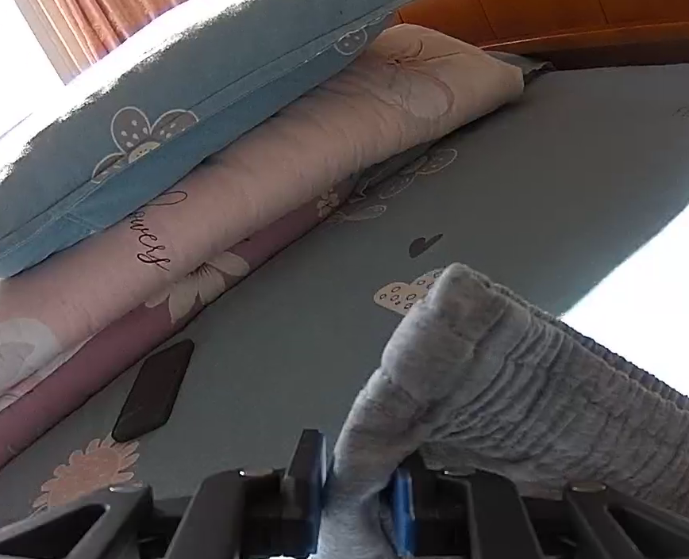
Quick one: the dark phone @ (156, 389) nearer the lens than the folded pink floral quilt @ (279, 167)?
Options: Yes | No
Yes
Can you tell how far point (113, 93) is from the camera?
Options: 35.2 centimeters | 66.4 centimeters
66.4 centimeters
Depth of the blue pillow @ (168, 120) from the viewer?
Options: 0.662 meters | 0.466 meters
0.662 meters
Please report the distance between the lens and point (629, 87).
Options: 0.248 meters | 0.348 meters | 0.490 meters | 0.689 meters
0.689 meters
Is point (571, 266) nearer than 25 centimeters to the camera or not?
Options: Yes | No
No
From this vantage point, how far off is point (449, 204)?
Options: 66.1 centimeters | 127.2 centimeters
66.1 centimeters
